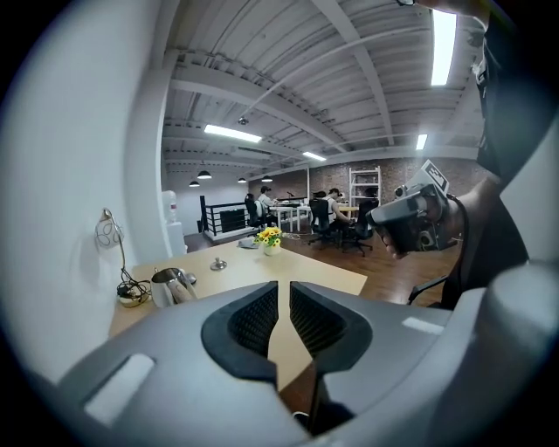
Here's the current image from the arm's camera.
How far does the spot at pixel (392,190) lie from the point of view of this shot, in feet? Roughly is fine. 12 ft
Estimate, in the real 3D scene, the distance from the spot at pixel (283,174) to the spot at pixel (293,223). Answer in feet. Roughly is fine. 8 ft
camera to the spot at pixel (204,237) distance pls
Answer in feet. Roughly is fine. 13 ft
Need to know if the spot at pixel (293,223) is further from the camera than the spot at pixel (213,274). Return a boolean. True
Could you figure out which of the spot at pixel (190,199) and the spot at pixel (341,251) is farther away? The spot at pixel (190,199)
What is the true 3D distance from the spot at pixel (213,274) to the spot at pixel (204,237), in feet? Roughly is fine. 13 ft
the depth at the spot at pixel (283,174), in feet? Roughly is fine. 19 ft
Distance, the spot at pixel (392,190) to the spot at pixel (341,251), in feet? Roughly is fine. 11 ft
